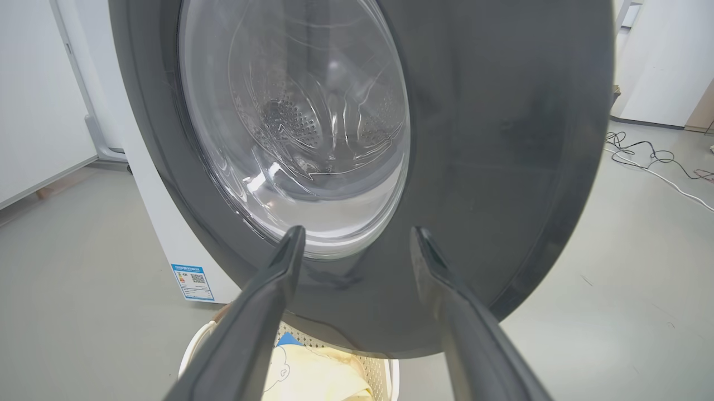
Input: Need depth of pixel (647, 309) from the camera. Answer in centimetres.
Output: 67.0 cm
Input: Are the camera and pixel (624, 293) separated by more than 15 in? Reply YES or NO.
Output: YES
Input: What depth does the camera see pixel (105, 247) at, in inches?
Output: 29.1 in
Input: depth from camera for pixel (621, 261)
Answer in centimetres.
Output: 82.5 cm
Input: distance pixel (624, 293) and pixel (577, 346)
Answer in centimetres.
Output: 29.4 cm
